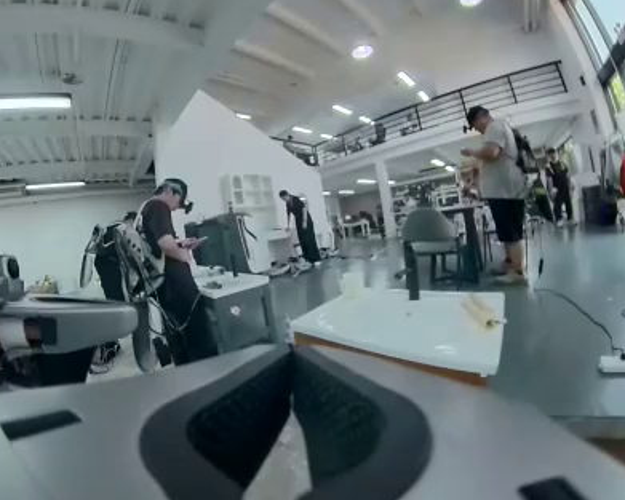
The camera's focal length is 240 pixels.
Judge whether pixel <107, 186> lies more than 290 cm away from the camera. Format: JSON
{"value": true}
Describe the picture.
A wide-angle gripper view shows a bright, open workshop where people, some with headgear and backpacks, stand around furniture and a white-topped surface.
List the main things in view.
In view are several people, a white-topped basin or table, a grey chair, a dark table, a railing, ceiling lights and a gripper.
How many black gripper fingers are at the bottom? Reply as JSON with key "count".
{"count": 2}
Compare the depth of the spot located at <354, 283> and pixel <288, 171>; which is closer to the camera? Format: JSON
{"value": "spot located at <354, 283>"}
